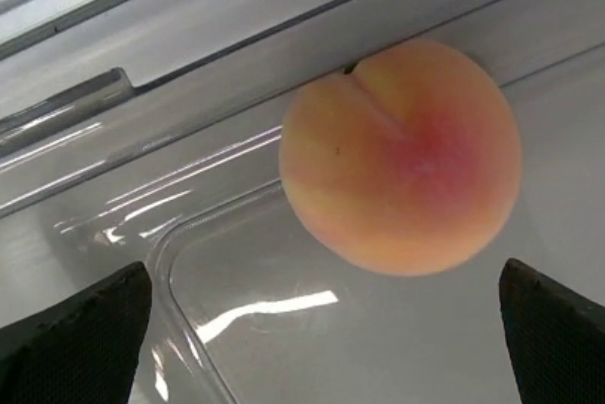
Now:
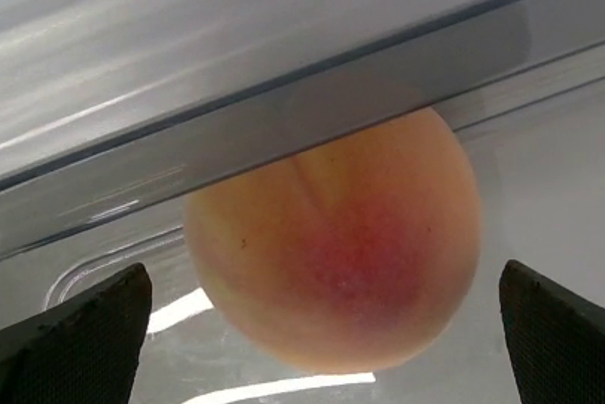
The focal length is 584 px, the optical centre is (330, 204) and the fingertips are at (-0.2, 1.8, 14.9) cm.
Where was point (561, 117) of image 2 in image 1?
[573, 81]
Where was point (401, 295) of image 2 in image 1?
[464, 179]
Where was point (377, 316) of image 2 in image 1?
[447, 195]
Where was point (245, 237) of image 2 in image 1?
[338, 145]
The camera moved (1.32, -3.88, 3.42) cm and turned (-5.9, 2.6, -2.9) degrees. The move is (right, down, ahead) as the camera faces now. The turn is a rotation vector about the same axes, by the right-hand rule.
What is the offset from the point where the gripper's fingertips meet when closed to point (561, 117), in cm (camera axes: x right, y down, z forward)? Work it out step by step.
Match in image 1: (573, 81)
Lens distortion: small
Corrected for the turn = (573, 81) rotated by (5.9, -2.6, 2.9) degrees = (556, 32)
Parallax in y = 32 - 117 = -85 px
Pixels from centre = 32 - 204 = -172 px
Depth = (focal length * move down - pixels from centre * move ahead) / parallax = (584 * (-3.88) - (-172) * 3.42) / (-85) = (-2265.92 - (-588.24)) / (-85) = -1677.68 / (-85) = 19.7 cm
Right of the camera = (x - centre x) * depth / focal length = (561 - 330) * 19.7 / 584 = 7.8 cm
Down from the camera = (y - centre y) * depth / focal length = (117 - 204) * 19.7 / 584 = -2.9 cm
Offset = (right, down, depth) - fingertips = (7.8, -2.9, 19.7) - (-0.2, 1.8, 14.9) = (8.0, -4.7, 4.8) cm
If I closed now, would that point be between the fingertips? no
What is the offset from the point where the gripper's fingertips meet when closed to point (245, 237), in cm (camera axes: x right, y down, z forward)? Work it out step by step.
Match in image 1: (338, 145)
Lens distortion: small
Corrected for the turn = (338, 145) rotated by (5.9, -2.6, 2.9) degrees = (316, 83)
Parallax in y = 83 - 237 = -154 px
Pixels from centre = 83 - 204 = -121 px
Depth = (focal length * move down - pixels from centre * move ahead) / parallax = (584 * (-3.88) - (-121) * 3.42) / (-154) = (-2265.92 - (-413.82)) / (-154) = -1852.1 / (-154) = 12.0 cm
Right of the camera = (x - centre x) * depth / focal length = (245 - 330) * 12.0 / 584 = -1.7 cm
Down from the camera = (y - centre y) * depth / focal length = (237 - 204) * 12.0 / 584 = 0.7 cm
Offset = (right, down, depth) - fingertips = (-1.7, 0.7, 12.0) - (-0.2, 1.8, 14.9) = (-1.5, -1.1, -2.9) cm
If I closed now, would that point be between the fingertips? no
